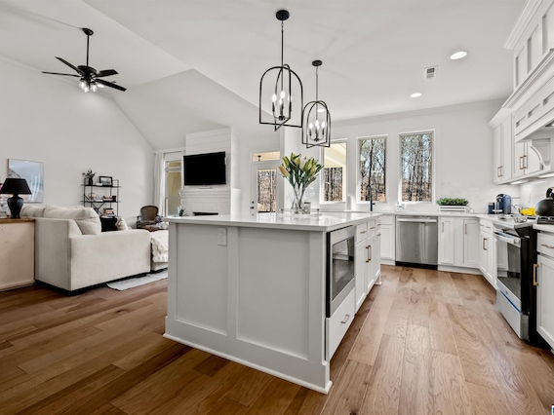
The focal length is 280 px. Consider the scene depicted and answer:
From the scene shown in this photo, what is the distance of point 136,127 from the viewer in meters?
7.66

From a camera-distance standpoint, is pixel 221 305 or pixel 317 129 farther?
pixel 317 129

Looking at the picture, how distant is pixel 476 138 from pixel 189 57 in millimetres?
4750

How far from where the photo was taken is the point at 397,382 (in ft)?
5.55

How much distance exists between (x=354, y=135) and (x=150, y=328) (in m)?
5.11

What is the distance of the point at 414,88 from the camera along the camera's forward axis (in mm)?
4322

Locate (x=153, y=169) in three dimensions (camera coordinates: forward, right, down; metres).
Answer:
(8.18, -3.70, -1.12)

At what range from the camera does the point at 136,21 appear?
2.79 m

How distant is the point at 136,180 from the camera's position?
7.67 metres

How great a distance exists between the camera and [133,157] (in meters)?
7.58

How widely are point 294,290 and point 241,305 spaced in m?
0.41

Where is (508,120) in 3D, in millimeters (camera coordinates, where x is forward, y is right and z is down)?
(4038, 3204, -1212)

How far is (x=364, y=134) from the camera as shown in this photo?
579 cm

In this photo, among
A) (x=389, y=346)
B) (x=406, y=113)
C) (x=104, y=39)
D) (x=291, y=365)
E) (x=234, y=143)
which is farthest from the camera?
(x=234, y=143)

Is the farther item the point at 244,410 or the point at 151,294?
the point at 151,294

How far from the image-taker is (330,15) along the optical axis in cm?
268

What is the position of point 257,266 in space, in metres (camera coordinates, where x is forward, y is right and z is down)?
(1.81, -0.13, 0.38)

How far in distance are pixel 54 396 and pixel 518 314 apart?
3.23m

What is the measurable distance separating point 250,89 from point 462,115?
145 inches

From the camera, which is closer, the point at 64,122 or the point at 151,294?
the point at 151,294

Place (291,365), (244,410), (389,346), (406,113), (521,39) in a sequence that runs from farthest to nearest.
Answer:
(406,113) > (521,39) > (389,346) > (291,365) > (244,410)

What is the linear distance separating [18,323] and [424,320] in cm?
357

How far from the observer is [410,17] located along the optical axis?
2.69 m
